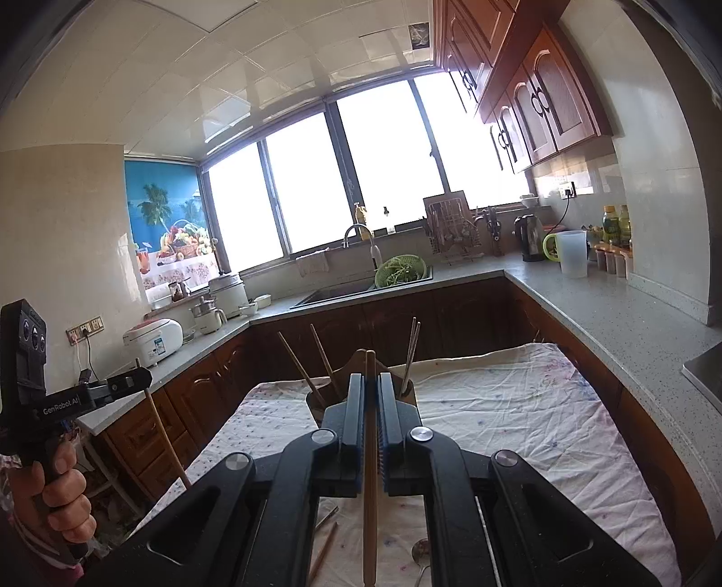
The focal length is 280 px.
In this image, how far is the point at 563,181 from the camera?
3.906 feet

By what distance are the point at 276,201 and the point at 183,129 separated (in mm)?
1043

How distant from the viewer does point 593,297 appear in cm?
60.0

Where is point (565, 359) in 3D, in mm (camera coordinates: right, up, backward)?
(427, -106, -480)

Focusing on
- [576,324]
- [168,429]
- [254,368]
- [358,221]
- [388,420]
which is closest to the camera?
[388,420]

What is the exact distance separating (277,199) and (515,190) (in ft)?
6.147

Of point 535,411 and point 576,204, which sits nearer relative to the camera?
point 535,411

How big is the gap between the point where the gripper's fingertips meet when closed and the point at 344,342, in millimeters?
1365

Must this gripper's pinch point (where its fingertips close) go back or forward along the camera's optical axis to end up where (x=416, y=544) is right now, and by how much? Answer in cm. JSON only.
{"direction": "forward", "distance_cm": 10.1}

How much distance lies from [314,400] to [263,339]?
1307 millimetres

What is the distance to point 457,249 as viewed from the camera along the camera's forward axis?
1597 millimetres

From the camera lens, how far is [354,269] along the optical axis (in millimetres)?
1900

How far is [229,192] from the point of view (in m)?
2.171

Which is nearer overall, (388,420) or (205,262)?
(388,420)

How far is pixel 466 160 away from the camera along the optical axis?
1.712m

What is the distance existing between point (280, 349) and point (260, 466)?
1612mm

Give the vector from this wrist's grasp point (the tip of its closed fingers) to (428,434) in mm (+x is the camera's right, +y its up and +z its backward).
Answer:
(17, 0, 54)

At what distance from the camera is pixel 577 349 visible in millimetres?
517

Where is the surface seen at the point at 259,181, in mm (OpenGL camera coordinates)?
(-923, 1104, -2085)

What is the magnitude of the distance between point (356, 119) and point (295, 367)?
6.100 feet

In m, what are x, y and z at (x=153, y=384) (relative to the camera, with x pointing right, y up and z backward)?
(-0.882, -0.307, -0.866)

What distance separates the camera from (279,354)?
1.602m

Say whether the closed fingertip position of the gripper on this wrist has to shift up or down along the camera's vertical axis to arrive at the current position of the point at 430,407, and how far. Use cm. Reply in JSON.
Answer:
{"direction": "down", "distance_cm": 15.2}

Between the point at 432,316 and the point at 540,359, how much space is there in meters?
0.828

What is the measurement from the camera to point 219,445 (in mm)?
517

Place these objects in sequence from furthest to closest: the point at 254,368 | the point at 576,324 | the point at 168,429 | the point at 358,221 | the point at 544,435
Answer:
the point at 358,221 > the point at 254,368 > the point at 168,429 > the point at 576,324 > the point at 544,435
